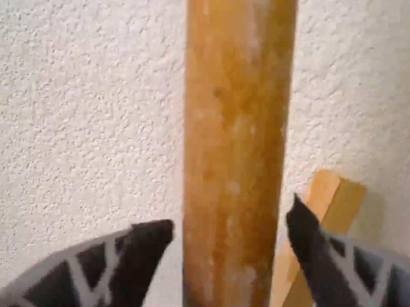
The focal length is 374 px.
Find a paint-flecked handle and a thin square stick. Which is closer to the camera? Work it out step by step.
Paint-flecked handle: pixel (236, 71), depth ≈ 7.7 cm
Thin square stick: pixel (334, 200), depth ≈ 17.4 cm
Comparison: 7.7 < 17.4
Closer: paint-flecked handle
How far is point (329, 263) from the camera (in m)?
0.089
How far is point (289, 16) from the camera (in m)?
0.078
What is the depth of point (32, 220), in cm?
24.5
